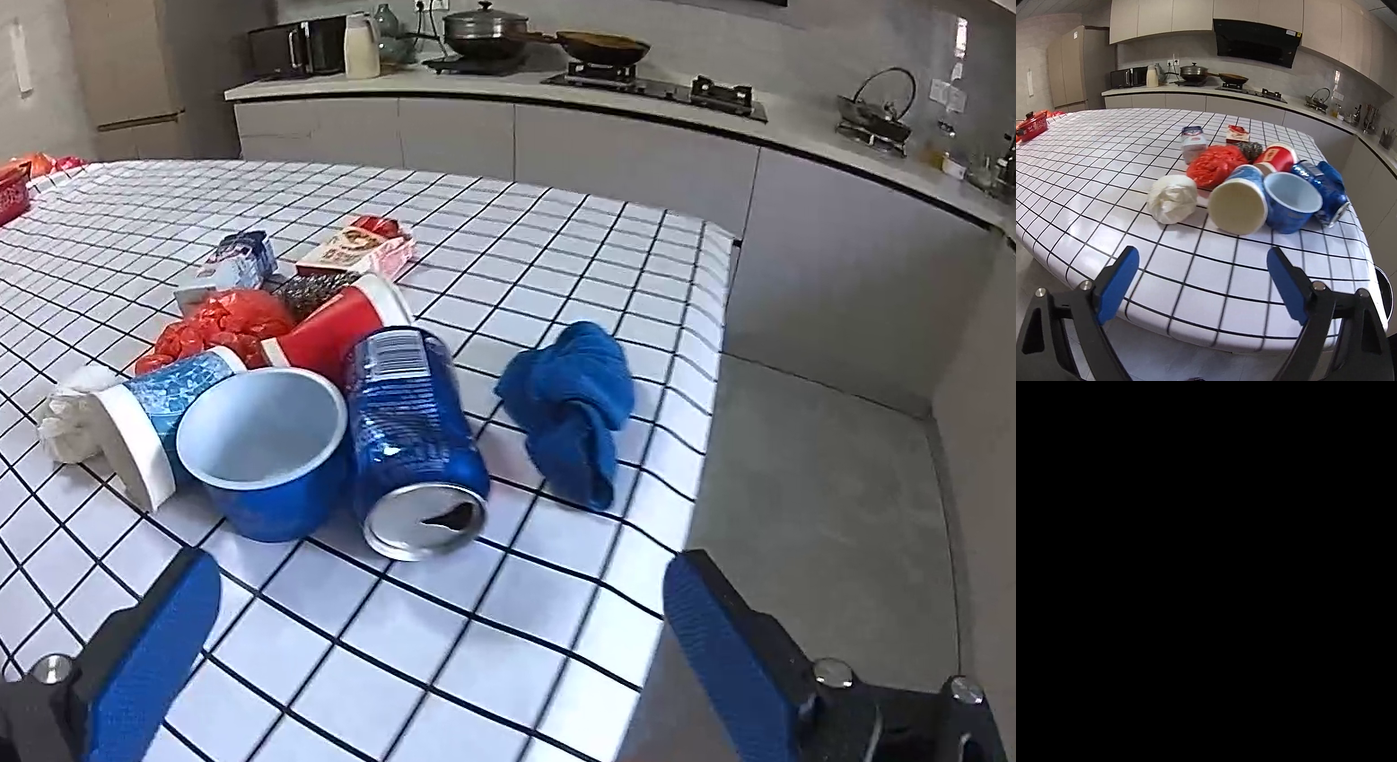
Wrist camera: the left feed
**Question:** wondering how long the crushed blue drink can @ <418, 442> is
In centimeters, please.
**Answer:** My estimate is 11.4 centimeters.

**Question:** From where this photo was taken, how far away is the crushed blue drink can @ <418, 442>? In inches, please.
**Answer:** That's 8.9 inches.

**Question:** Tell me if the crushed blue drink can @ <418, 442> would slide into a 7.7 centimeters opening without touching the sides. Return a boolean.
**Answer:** true

